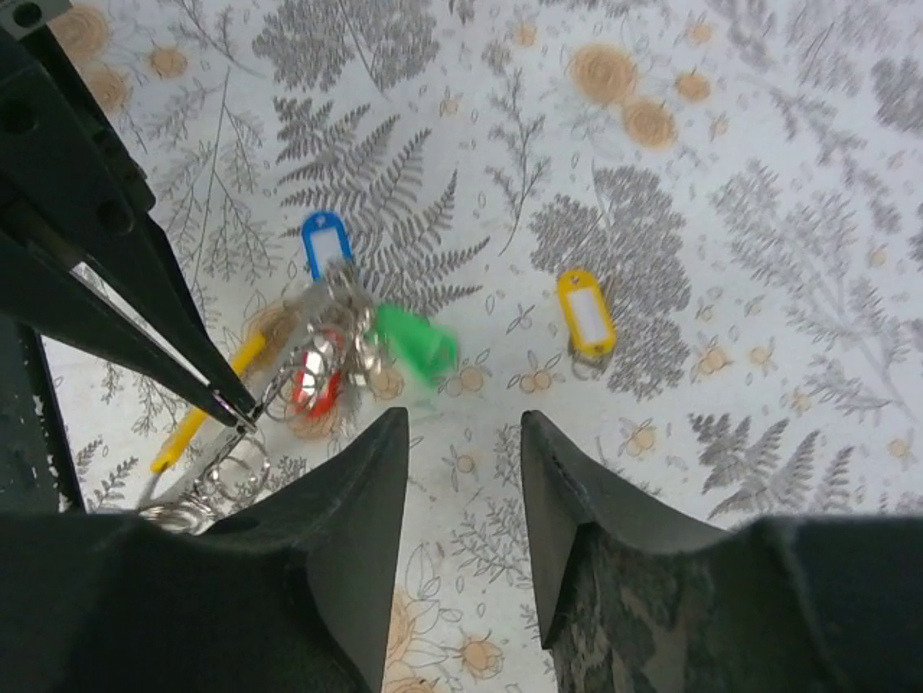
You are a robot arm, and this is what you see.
Operator: How far off is the green tag from the hand's fingertips? A rough figure will do. Answer in a sentence. Don't guess: give n/a if it isn't shown.
Robot: The gap between the jaw tips and the green tag is about 137 millimeters.
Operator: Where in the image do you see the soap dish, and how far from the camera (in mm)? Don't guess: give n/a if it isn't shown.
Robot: n/a
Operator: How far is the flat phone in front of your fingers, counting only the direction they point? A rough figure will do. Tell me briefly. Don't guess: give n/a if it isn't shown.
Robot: n/a
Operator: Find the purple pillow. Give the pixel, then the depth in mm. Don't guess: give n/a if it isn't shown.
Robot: n/a
Operator: By how much, and which way, is the yellow tag at pixel (586, 312) off to the side of the gripper? A rough figure will do. Answer in a sentence. Don't guess: give n/a if it isn't shown.
Robot: The lateral offset of the yellow tag at pixel (586, 312) from the gripper fingertips is 63 millimeters right.
